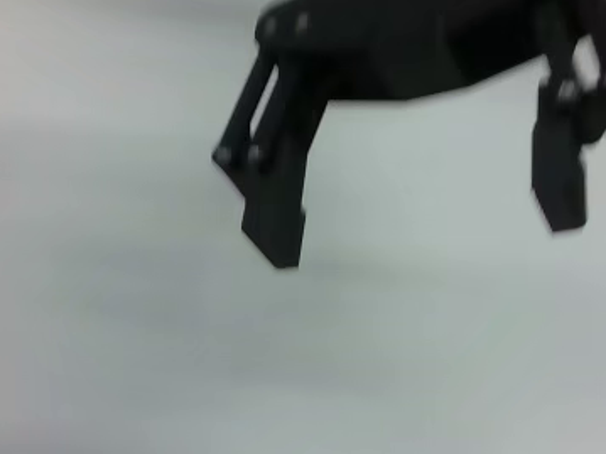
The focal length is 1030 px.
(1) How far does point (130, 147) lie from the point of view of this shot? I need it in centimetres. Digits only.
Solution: 46.4
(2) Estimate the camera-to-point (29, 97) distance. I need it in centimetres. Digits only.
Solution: 49.0
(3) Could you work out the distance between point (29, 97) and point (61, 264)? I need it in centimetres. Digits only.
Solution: 13.1
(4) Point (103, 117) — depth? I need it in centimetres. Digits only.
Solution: 48.2
